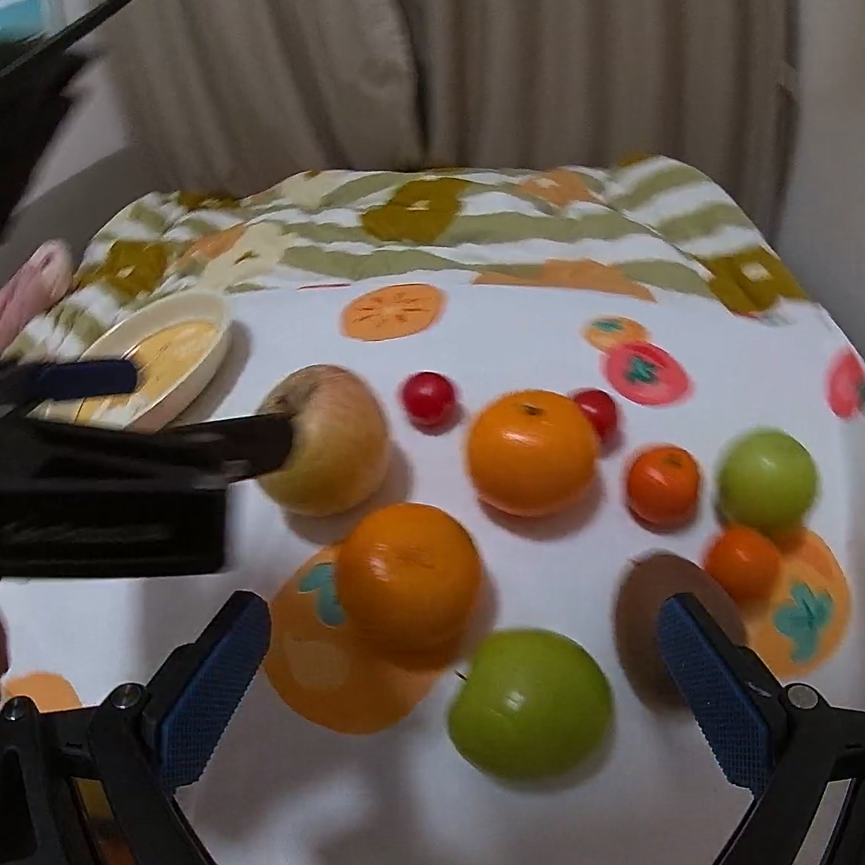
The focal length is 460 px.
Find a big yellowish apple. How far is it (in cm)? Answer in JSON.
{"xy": [336, 468], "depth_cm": 19.4}
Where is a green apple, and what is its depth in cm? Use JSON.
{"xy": [531, 709], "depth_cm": 12.1}
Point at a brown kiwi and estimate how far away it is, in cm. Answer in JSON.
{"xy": [656, 577], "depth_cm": 16.0}
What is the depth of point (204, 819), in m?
0.131
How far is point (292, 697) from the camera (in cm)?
17.1
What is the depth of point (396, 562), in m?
0.162
